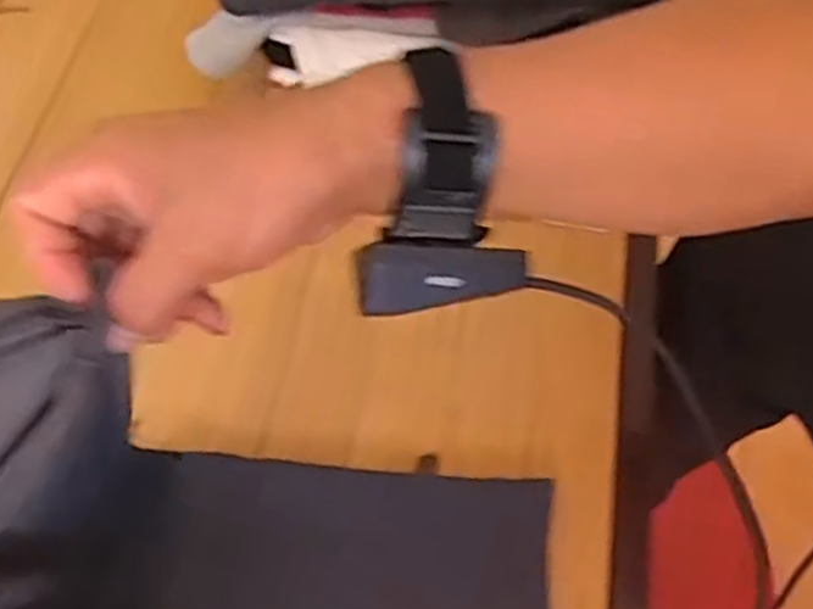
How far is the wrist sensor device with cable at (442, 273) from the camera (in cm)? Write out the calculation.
Endpoints: (356, 280), (529, 270)
Physical size ≈ 7.2 cm
Apparent size = √((529 - 356)² + (280 - 270)²) = 173 px
Focal length ≈ 890 px
Distance from the camera = focal length × physical size / apparent size = 890 × 7.2 / 173 = 37.0 cm
